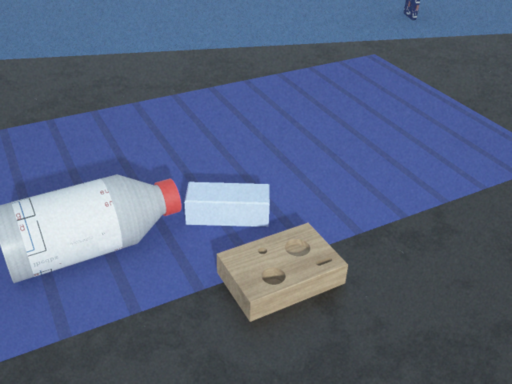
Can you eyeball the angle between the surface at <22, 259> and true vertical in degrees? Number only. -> 10
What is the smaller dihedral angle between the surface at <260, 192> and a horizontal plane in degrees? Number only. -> 0
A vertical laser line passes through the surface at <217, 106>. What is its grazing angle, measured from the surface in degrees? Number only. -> 90
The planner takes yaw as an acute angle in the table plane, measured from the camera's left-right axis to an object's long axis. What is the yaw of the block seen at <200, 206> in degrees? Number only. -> 1
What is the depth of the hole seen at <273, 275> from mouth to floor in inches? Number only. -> 0.5
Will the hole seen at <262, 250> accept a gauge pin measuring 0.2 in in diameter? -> yes
